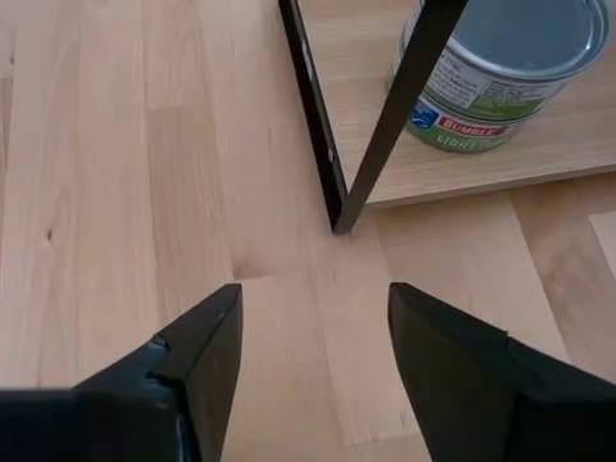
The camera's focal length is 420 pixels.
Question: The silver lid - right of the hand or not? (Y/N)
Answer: Y

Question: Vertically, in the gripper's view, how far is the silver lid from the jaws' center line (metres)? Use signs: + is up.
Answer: 0.070

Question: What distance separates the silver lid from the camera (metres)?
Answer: 0.186

